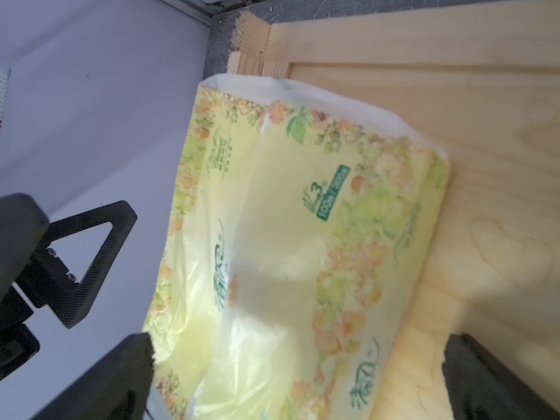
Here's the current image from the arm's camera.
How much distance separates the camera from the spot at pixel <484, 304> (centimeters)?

9.4

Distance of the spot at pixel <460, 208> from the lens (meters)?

0.098

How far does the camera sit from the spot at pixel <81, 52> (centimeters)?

48.8

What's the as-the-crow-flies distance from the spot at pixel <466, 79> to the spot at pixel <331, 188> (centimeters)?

5.7

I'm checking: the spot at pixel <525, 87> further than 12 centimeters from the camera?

nope

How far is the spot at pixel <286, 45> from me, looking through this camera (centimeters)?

14.9

